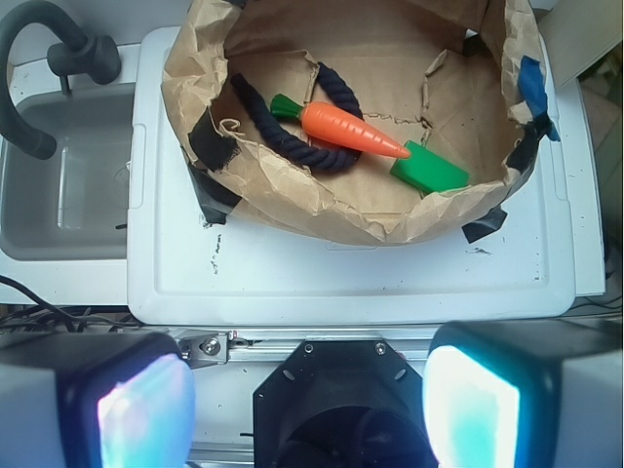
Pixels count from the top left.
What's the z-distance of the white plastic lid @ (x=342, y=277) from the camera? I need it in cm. 28.5 cm.
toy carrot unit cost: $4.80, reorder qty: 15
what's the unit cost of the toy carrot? $4.80
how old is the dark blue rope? Can't tell the rope's age from a photo.
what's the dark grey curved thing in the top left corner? a faucet
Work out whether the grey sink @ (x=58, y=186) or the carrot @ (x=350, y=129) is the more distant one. The grey sink, by depth.
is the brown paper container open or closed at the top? It's open at the top, with its contents in view.
